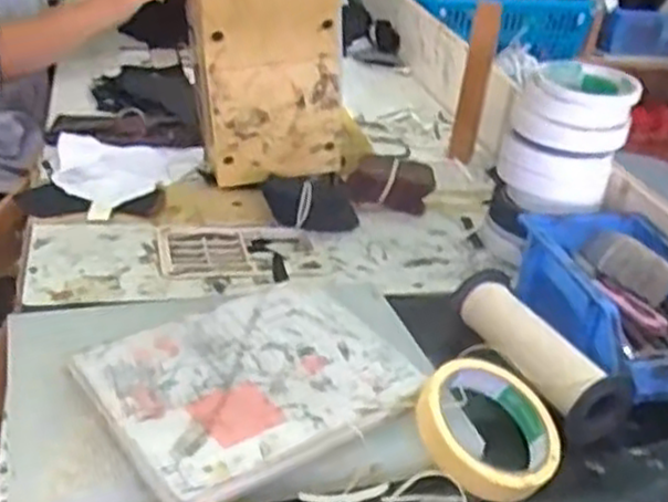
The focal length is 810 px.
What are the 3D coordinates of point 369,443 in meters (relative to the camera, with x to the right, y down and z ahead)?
(0.023, 0.124, 0.533)

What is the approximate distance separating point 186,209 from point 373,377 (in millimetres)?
328

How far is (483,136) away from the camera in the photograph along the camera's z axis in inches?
42.42

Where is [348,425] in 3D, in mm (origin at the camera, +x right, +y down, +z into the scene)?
(9, 112, 528)

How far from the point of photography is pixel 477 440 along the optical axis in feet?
1.814

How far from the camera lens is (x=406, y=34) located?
4.651 feet

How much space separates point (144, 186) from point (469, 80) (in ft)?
1.347

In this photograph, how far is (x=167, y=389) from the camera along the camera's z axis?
1.757 feet

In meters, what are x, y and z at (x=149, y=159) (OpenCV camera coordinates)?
(-0.205, -0.102, 0.892)

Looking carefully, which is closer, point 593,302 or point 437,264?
point 593,302

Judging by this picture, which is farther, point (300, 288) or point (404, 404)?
point (300, 288)

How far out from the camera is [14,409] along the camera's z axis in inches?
21.18

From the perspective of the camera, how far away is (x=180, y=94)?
3.598 feet

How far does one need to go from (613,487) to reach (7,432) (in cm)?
40.2

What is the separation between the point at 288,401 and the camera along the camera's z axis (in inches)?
21.19

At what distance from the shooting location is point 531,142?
750mm

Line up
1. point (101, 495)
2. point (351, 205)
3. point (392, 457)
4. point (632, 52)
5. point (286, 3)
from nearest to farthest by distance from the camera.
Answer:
point (101, 495)
point (392, 457)
point (286, 3)
point (351, 205)
point (632, 52)

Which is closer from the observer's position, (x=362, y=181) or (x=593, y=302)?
(x=593, y=302)

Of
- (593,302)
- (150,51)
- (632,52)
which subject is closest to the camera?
(593,302)

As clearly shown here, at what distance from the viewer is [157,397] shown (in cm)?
52.8

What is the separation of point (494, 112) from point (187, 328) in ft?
2.016

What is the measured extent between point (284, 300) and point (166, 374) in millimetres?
128

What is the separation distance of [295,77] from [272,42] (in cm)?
4.3
